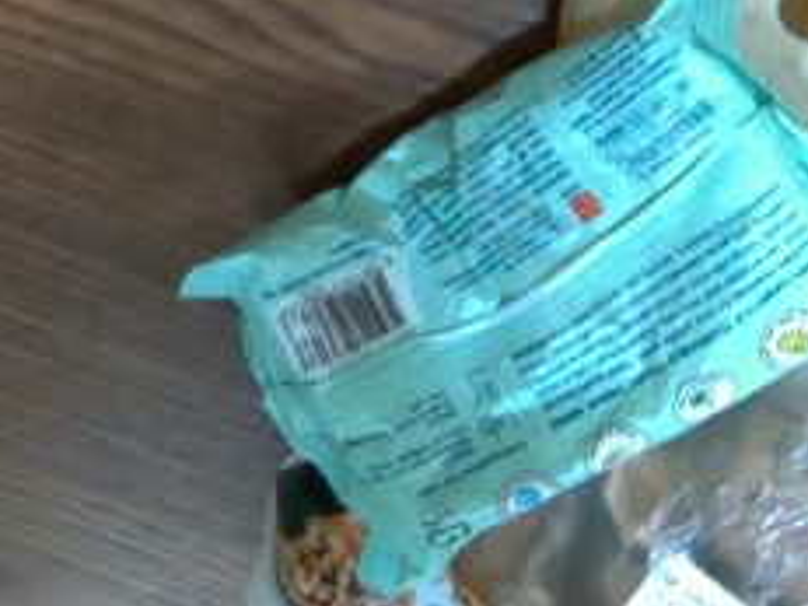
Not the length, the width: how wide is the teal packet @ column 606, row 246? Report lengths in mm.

74 mm

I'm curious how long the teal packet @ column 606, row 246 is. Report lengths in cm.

11.5 cm

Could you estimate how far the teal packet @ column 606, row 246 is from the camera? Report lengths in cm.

21.3 cm

